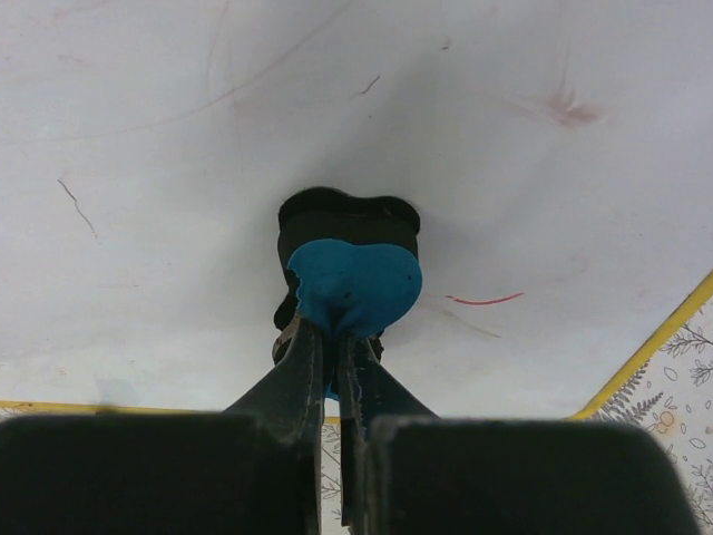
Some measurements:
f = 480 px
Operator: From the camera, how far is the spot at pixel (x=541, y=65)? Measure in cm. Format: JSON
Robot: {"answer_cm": 10.3}
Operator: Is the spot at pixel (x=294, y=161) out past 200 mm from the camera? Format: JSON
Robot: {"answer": false}
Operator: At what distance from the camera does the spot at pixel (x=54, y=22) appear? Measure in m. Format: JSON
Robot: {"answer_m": 0.096}
